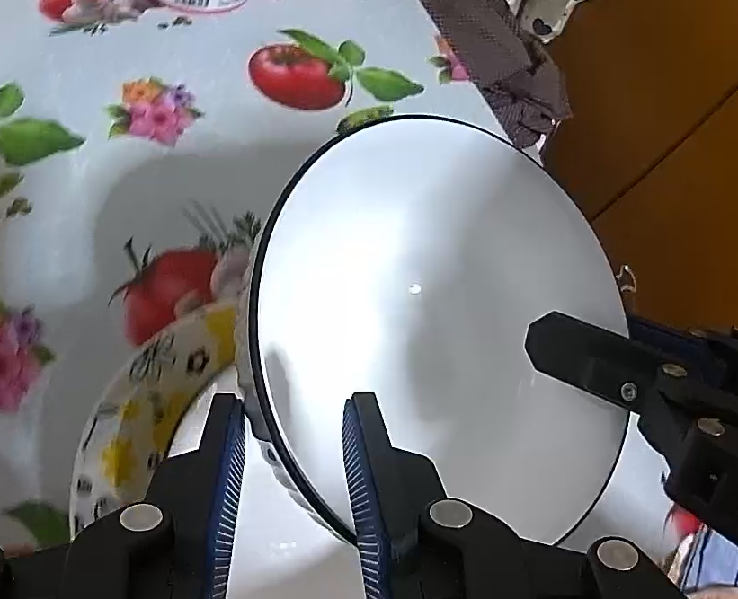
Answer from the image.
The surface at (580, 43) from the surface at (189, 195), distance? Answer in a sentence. A straight line from the surface at (580, 43) to the surface at (189, 195) would be 92.0 cm long.
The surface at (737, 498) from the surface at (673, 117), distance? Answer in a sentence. A straight line from the surface at (737, 498) to the surface at (673, 117) would be 95.8 cm long.
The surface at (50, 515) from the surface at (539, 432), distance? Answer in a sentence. A straight line from the surface at (50, 515) to the surface at (539, 432) would be 19.4 cm long.
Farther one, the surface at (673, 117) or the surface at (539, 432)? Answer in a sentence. Between the surface at (673, 117) and the surface at (539, 432), the greater distance from the camera belongs to the surface at (673, 117).
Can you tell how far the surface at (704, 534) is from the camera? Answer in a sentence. From where the picture was taken, the surface at (704, 534) is about 30.6 cm away.
